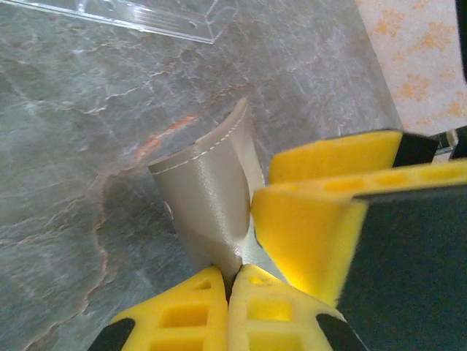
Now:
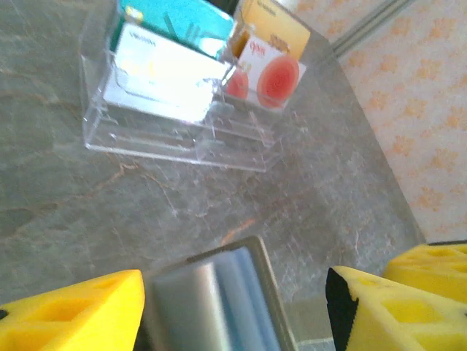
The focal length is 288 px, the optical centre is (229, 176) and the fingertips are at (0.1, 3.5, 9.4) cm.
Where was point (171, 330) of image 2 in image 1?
out of view
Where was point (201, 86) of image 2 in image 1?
out of view
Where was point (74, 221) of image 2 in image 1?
out of view
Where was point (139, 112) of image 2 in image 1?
out of view
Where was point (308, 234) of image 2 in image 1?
[279, 134]
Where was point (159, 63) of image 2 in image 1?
out of view
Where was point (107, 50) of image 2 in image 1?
out of view
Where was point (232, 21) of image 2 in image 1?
out of view
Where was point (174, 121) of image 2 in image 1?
out of view
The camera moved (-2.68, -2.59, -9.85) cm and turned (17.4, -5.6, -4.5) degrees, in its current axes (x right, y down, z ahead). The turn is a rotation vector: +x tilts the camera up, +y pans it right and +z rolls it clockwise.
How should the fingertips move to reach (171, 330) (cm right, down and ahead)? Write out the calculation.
Match in image 1: out of view, so can't triangulate
Estimated depth ≈ 14.1 cm
Right of the camera = (x − centre x) × depth / focal length = (171 − 229) × 14.1 / 288 = -2.8 cm
Down from the camera = (y − centre y) × depth / focal length = (330 − 176) × 14.1 / 288 = 7.5 cm
From the fingertips = (right, down, depth) − fingertips = (-2.8, 7.5, 14.1) − (0.1, 3.5, 9.4) = (-2.9, 4.0, 4.7) cm
Is that point where the fingertips would close? no
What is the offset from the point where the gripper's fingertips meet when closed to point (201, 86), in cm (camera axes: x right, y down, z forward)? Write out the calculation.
Match in image 1: out of view, so can't triangulate
Estimated depth ≈ 23.6 cm
Right of the camera = (x − centre x) × depth / focal length = (201 − 229) × 23.6 / 288 = -2.3 cm
Down from the camera = (y − centre y) × depth / focal length = (86 − 176) × 23.6 / 288 = -7.4 cm
From the fingertips = (right, down, depth) − fingertips = (-2.3, -7.4, 23.6) − (0.1, 3.5, 9.4) = (-2.4, -10.9, 14.2) cm
Is that point where the fingertips would close? no
